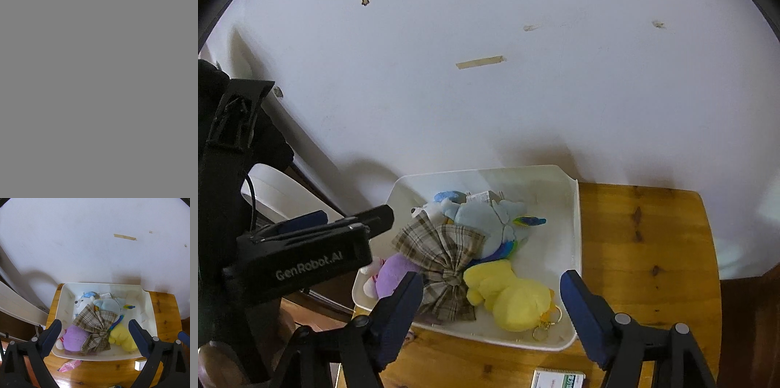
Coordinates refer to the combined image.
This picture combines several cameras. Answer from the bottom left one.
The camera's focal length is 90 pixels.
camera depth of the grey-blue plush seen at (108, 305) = 0.274 meters
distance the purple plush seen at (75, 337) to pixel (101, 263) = 0.247 meters
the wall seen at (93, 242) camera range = 0.232 meters
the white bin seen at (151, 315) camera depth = 0.247 meters
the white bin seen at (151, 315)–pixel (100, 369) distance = 0.250 meters
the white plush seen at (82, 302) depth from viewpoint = 0.286 meters
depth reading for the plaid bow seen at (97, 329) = 0.245 meters
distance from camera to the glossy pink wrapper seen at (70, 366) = 0.198 meters
